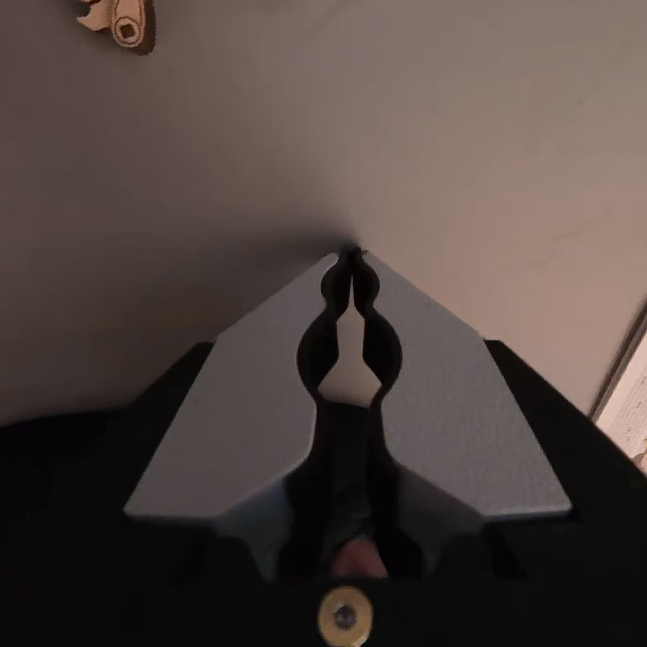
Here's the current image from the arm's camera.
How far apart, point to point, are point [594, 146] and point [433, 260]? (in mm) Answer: about 63 millimetres
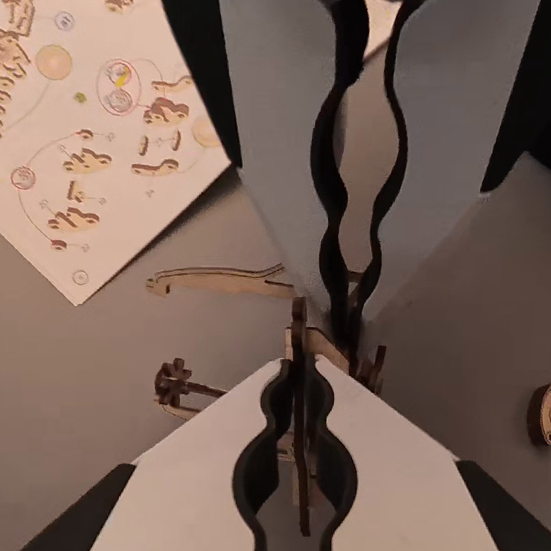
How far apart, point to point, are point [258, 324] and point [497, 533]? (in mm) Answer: about 186 millimetres
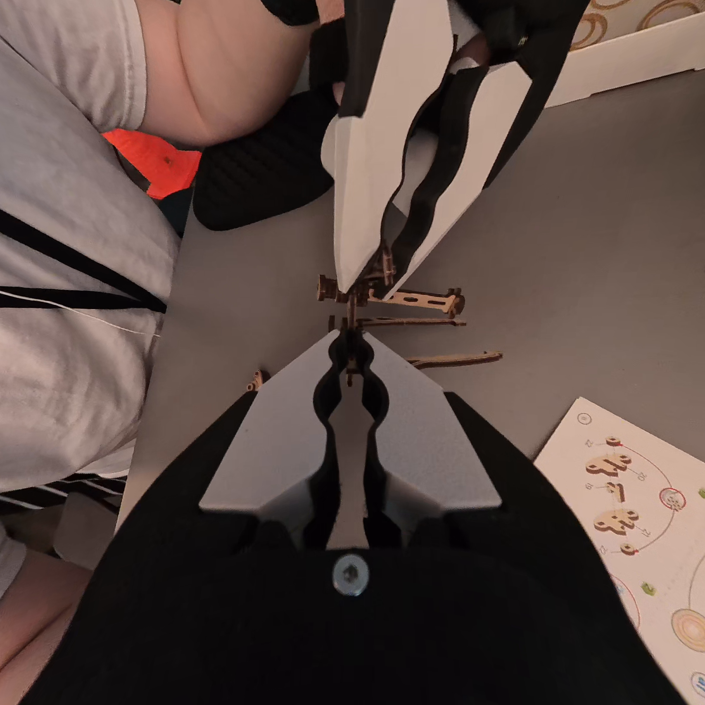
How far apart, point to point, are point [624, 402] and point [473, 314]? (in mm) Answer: about 97 millimetres
